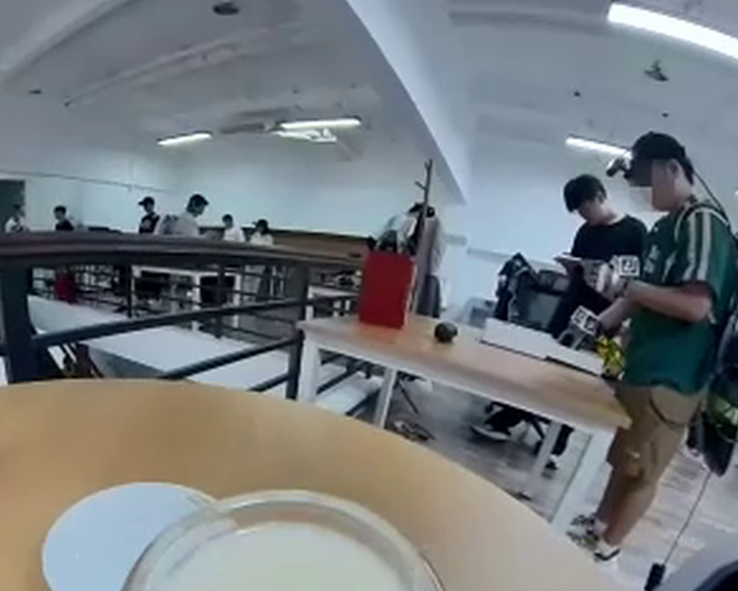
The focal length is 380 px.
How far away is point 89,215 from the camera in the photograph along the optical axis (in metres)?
5.72

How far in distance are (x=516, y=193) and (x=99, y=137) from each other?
6765 millimetres

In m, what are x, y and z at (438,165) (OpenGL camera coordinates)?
(0.757, 1.405, -4.341)

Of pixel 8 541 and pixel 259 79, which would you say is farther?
pixel 259 79

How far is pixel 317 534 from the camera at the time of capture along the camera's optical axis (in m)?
0.08

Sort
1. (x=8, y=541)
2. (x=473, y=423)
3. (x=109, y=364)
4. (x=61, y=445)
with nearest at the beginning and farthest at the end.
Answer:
(x=8, y=541) → (x=61, y=445) → (x=473, y=423) → (x=109, y=364)

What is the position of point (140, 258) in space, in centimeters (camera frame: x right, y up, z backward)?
(-57.9, 12.5, -90.4)

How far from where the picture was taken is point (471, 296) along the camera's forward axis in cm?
613.5

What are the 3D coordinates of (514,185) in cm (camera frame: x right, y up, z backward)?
(215.4, 167.4, -595.0)

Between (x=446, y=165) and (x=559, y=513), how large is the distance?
388.8 centimetres

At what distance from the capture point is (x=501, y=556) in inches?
11.94

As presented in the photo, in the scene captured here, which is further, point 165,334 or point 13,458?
point 165,334

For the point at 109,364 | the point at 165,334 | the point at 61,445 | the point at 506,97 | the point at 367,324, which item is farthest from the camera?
the point at 506,97

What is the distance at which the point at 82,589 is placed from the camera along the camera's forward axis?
5.76 inches

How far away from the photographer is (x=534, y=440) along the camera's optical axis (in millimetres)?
2744

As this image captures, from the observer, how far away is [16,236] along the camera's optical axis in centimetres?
58.9

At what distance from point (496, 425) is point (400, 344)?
1802 millimetres

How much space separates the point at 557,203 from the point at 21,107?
793.4cm

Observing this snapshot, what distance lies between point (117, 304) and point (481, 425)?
445.8cm

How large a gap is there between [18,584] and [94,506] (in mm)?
94

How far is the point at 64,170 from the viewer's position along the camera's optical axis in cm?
524.3

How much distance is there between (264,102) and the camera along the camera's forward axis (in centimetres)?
574.6

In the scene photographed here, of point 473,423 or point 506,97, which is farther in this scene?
point 506,97
